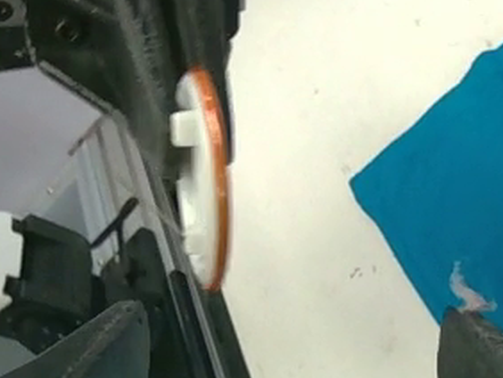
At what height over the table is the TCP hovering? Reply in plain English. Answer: To bring its tips level with the table, the hand must descend 278 mm.
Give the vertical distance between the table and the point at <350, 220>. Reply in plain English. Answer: The point at <350, 220> is 0 mm above the table.
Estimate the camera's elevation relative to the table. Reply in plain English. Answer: The lens's height over the table is 383 mm.
